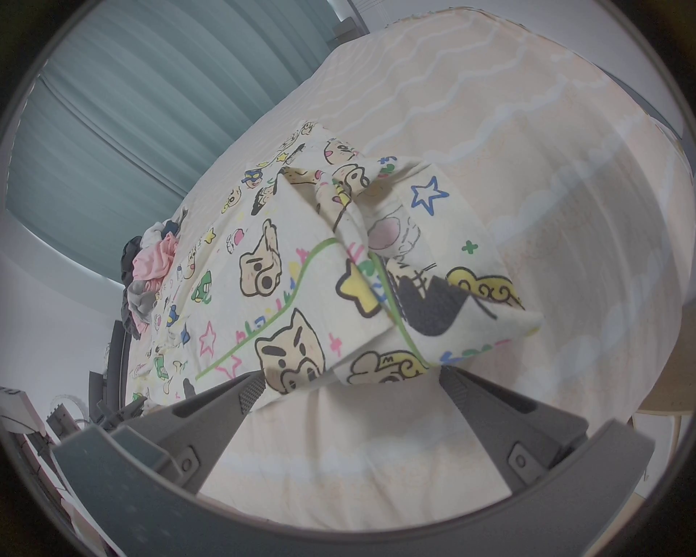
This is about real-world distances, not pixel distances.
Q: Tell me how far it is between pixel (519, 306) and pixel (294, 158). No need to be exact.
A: about 29 cm
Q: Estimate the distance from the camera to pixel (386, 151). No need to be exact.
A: about 15 cm
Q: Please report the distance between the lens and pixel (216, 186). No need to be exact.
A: about 48 cm
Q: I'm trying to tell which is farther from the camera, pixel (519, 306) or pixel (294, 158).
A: pixel (294, 158)
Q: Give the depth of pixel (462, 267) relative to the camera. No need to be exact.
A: about 9 cm
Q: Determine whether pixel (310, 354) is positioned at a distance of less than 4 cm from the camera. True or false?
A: false
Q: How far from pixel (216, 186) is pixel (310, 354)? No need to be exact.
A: about 65 cm
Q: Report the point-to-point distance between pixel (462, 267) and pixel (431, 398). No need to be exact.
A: about 7 cm
